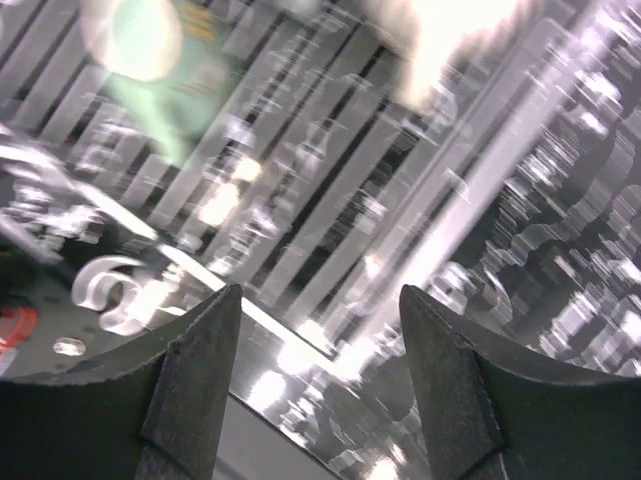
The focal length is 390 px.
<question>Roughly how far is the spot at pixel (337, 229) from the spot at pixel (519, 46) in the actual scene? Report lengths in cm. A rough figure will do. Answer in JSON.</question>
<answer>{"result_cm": 21}</answer>
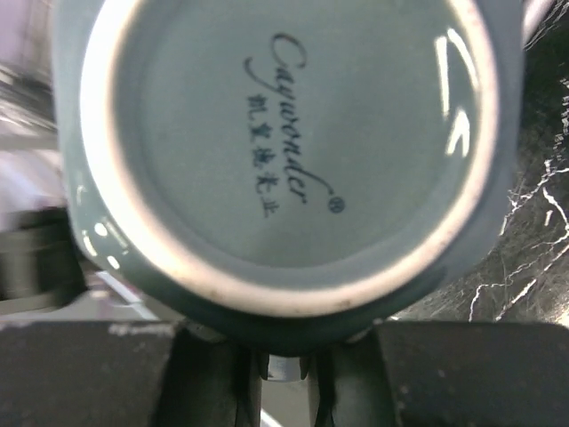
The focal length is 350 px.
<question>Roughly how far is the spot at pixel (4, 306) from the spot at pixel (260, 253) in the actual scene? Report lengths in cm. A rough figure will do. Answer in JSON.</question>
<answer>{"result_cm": 32}</answer>
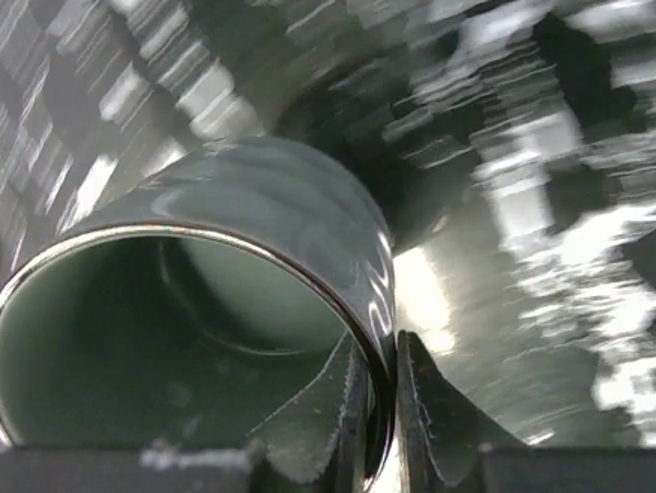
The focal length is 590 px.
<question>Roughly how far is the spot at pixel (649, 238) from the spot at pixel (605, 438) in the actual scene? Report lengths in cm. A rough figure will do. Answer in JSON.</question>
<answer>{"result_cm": 9}</answer>
